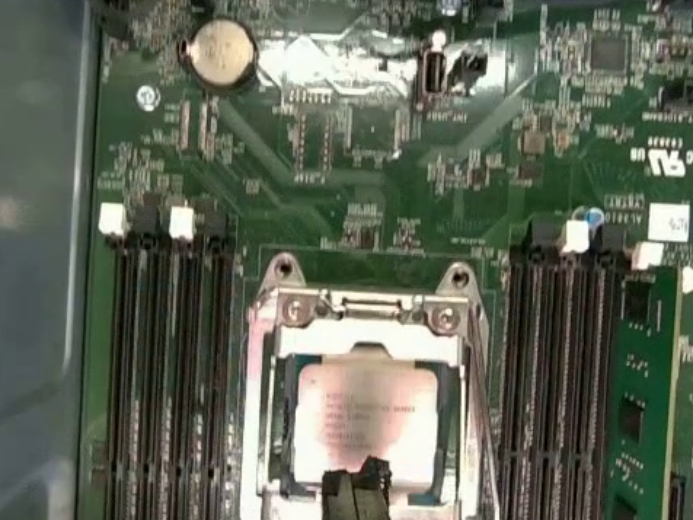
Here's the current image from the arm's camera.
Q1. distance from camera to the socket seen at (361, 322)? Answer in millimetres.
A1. 180 millimetres.

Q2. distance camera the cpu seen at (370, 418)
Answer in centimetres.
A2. 17.8 centimetres.

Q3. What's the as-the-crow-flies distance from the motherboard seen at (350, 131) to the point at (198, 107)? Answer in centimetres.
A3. 4.9 centimetres.

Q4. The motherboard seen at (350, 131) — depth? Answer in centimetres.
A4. 18.5 centimetres.

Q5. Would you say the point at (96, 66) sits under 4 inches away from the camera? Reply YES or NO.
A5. NO.

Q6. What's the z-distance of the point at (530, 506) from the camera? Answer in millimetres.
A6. 187 millimetres.

